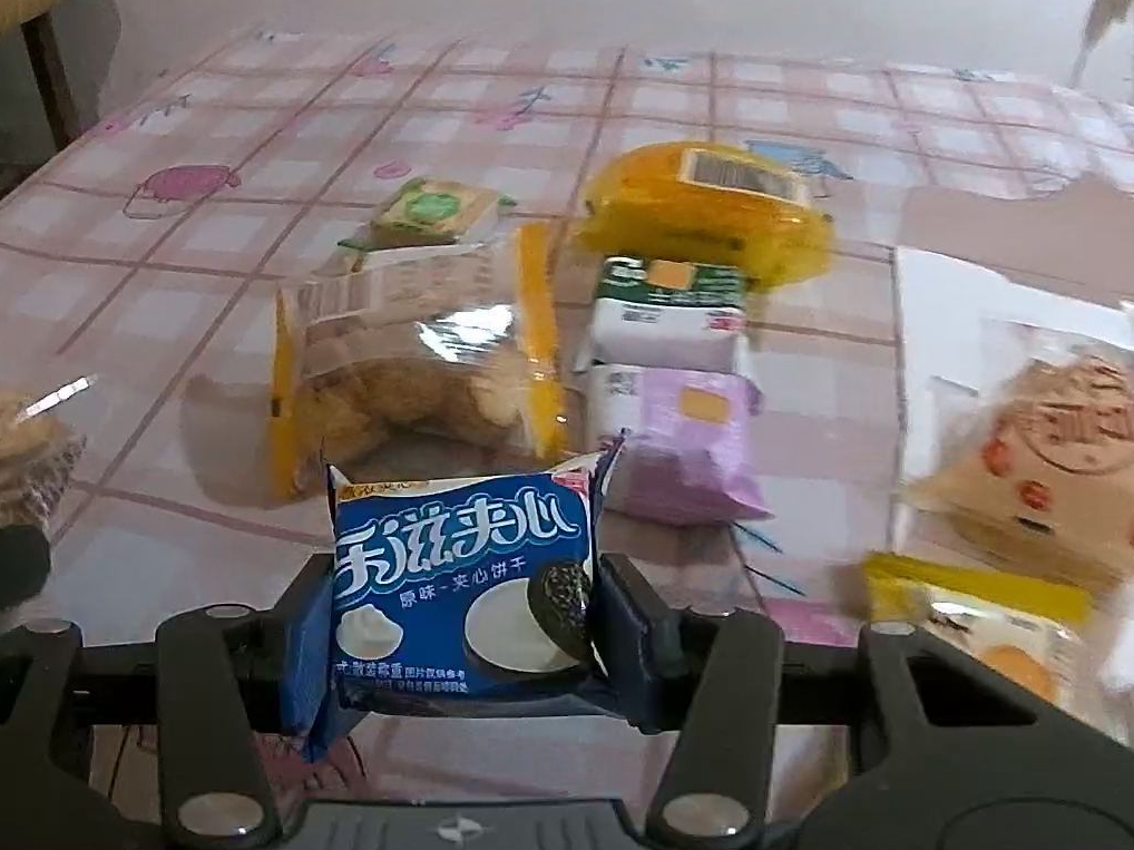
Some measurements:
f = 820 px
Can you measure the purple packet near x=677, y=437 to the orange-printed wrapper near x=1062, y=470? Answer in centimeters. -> 11.0
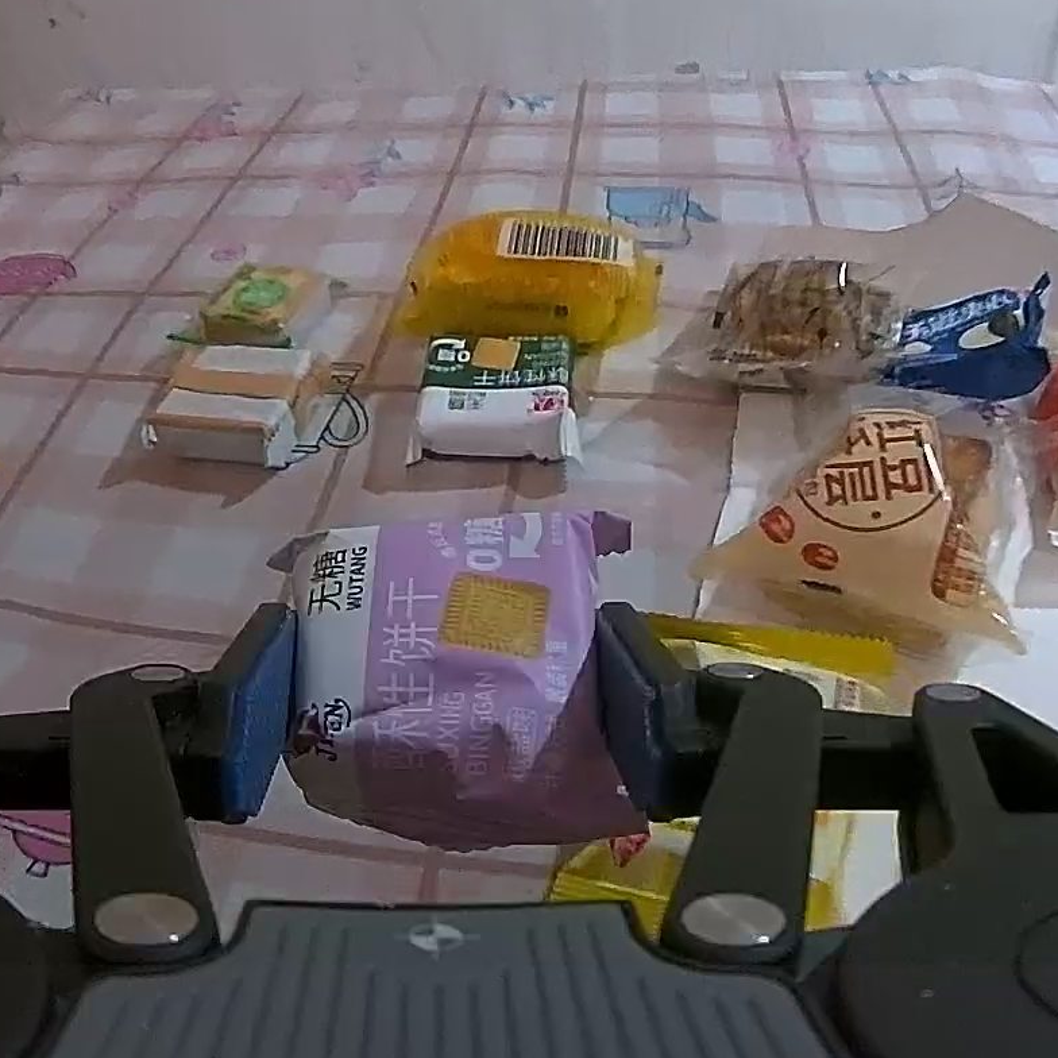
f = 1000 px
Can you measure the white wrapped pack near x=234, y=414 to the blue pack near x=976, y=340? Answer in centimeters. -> 25.7
